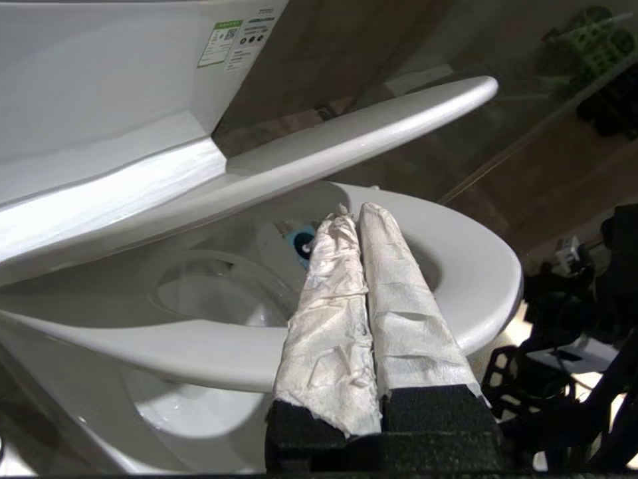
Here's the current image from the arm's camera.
camera to the spot at (636, 139) distance pls
133.3 cm.
Of the spot at (230, 139) and the spot at (40, 443), which is a longer way from the camera?
The spot at (230, 139).
Determine the distance from the spot at (24, 104) to the spot at (40, 443).
63.4 cm.
What depth does the camera see the spot at (24, 104) at?
38.6 cm.
